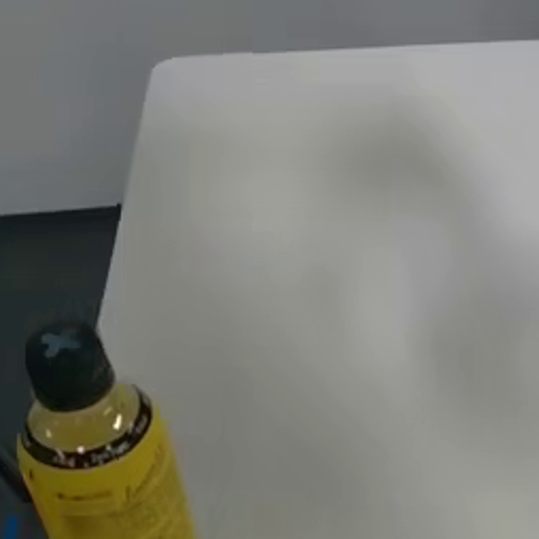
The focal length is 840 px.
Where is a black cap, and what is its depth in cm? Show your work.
Location: (62, 363)
Opposite edges: (53, 322), (82, 409)
Size in the image = sqrt((82 - 53)^2 + (409 - 322)^2) = 92 px
Actual size ≈ 3.6 cm
Distance = focal length * actual size / size in the image = 840 * 3.6 / 92 = 32.9 cm
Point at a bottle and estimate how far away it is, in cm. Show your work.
Location: (100, 474)
Opposite edges: (40, 519), (174, 465)
Size in the image = sqrt((174 - 40)^2 + (519 - 465)^2) = 144 px
Actual size ≈ 6.1 cm
Distance = focal length * actual size / size in the image = 840 * 6.1 / 144 = 35.6 cm
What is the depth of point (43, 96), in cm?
186.0
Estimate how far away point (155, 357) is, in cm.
61.9
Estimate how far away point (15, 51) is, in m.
1.782
